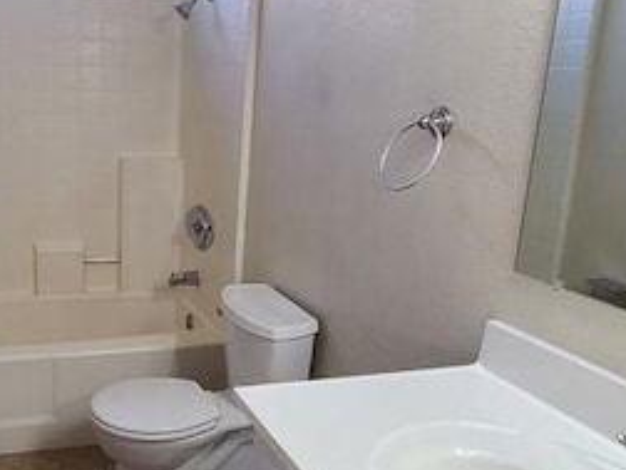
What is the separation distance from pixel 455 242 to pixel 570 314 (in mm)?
288

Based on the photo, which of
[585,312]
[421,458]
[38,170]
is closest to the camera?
[421,458]

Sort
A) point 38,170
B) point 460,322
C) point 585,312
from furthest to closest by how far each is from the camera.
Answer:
point 38,170
point 460,322
point 585,312

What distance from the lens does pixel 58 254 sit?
9.45 feet

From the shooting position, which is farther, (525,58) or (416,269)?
(416,269)

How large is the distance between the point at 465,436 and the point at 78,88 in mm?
2340

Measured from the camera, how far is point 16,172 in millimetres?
2756

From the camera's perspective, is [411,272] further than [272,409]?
Yes

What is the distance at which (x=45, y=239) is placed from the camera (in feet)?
9.45

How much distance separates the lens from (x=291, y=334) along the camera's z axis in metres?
1.89

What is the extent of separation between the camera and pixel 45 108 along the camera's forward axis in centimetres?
276

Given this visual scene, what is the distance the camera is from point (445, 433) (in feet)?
3.65

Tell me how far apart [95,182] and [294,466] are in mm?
2299

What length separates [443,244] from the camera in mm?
1541

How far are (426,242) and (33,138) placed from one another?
1.95 metres

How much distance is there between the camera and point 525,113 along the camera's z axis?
4.45 ft

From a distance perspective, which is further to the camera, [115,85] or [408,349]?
[115,85]

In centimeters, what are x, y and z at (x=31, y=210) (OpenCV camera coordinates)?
(-130, -12, 282)

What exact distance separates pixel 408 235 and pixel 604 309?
1.58 ft

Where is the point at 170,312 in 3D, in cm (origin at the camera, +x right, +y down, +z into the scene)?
(-69, 37, 303)

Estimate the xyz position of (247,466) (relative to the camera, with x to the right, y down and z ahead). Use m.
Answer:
(-0.22, 0.74, 2.09)

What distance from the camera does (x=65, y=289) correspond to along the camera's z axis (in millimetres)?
2923

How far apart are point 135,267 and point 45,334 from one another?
530mm
